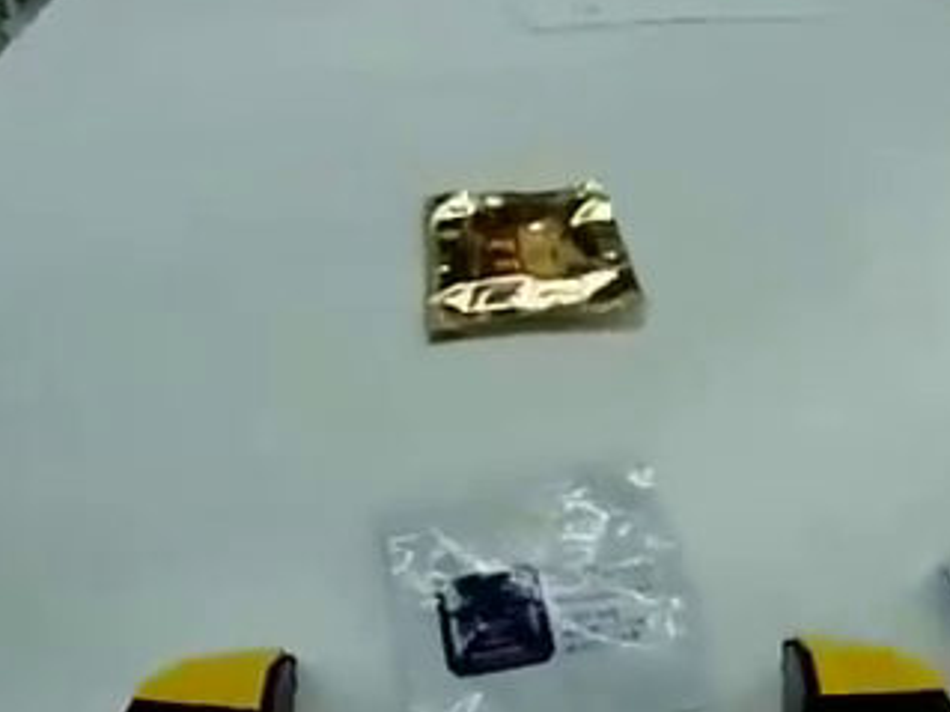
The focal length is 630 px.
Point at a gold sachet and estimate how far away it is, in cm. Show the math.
Pixel: (519, 257)
Opposite edges: (426, 266), (625, 253)
Apparent span = sqrt((625 - 426)^2 + (266 - 253)^2) = 199 px
True span: about 6.4 cm
Depth = focal length * true span / apparent span = 630 * 6.4 / 199 = 20.3 cm
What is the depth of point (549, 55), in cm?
30.2
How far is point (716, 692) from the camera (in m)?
0.12
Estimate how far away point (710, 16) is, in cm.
35.5
